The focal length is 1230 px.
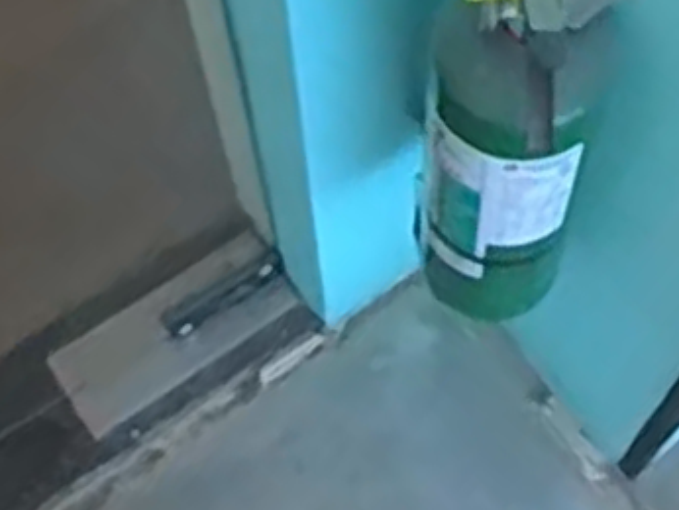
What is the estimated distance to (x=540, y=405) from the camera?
1501mm

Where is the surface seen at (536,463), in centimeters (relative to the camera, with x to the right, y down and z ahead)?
(23.7, 25.1, 148.7)

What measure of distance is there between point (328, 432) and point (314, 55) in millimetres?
603

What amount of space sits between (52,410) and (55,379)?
0.118 ft

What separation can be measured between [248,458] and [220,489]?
0.151 feet

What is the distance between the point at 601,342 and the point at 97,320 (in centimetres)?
60.5

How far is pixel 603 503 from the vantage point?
1.468 meters

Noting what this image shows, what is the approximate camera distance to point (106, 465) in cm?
151.2

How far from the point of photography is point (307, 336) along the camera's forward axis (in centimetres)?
155.4

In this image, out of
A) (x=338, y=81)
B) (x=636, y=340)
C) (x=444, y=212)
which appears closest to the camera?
(x=444, y=212)

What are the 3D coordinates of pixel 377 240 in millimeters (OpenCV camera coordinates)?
(45, -18, 1449)

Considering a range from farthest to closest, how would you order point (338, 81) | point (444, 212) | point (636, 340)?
point (636, 340) → point (338, 81) → point (444, 212)

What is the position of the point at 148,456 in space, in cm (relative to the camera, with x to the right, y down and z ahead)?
(-21.8, 23.1, 151.9)

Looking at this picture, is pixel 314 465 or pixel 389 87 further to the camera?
pixel 314 465

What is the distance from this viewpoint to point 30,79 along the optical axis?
186.0cm

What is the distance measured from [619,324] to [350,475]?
365 millimetres

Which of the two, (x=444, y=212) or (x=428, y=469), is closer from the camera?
(x=444, y=212)

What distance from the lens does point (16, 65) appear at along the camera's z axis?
6.080 feet

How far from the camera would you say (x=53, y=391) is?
1532 mm

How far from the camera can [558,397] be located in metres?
1.494

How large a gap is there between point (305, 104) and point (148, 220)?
48.1 cm

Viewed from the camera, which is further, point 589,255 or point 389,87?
point 589,255

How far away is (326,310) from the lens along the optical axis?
1517 millimetres
